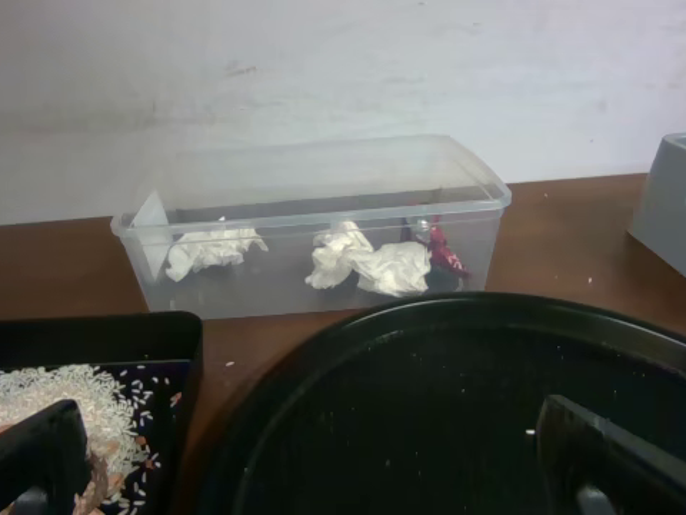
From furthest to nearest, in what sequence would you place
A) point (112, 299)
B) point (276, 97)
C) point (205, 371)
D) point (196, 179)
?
point (276, 97) > point (196, 179) > point (112, 299) > point (205, 371)

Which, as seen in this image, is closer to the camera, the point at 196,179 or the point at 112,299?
the point at 112,299

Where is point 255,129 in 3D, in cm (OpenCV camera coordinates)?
(-11.1, -16.1, 57.7)

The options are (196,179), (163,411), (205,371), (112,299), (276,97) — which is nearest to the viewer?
(163,411)

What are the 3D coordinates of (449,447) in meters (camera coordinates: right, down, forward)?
(0.064, 0.115, 0.286)

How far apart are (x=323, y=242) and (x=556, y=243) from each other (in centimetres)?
28.1

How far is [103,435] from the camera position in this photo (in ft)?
0.953

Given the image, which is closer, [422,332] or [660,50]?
[422,332]

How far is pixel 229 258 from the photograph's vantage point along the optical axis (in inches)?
14.17

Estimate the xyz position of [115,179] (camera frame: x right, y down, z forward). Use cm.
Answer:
(-29.8, -10.2, 58.7)

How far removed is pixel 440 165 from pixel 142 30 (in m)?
0.366

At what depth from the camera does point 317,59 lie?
0.545m

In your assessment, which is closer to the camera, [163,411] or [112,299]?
[163,411]

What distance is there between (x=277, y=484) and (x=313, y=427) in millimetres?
45

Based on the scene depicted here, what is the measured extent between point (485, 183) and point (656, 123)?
1.181 feet

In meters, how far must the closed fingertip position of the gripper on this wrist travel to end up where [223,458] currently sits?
0.199

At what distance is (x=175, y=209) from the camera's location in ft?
1.701

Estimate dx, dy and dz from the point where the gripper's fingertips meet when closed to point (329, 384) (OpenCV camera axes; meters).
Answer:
(-0.003, 0.057, 0.237)

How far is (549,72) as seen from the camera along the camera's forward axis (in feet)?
1.895

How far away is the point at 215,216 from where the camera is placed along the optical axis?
20.61 inches

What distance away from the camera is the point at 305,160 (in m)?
0.498

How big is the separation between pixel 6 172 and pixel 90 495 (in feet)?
1.616

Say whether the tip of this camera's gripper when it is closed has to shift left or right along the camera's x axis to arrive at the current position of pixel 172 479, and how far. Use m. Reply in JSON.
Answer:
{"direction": "left", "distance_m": 0.092}

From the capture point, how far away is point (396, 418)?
1.002ft

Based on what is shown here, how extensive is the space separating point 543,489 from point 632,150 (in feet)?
1.770

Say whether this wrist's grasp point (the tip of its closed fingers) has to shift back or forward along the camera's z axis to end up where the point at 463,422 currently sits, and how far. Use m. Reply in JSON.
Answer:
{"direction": "forward", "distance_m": 0.206}

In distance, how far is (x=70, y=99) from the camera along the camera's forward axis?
21.01 inches
